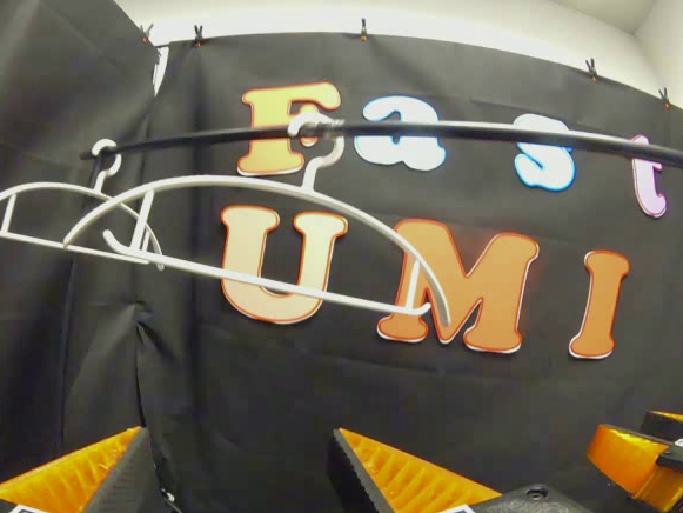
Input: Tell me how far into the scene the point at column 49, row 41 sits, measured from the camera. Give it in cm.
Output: 53.9 cm
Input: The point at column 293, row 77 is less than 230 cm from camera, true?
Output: yes
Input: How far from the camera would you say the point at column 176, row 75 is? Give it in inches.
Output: 39.8 in
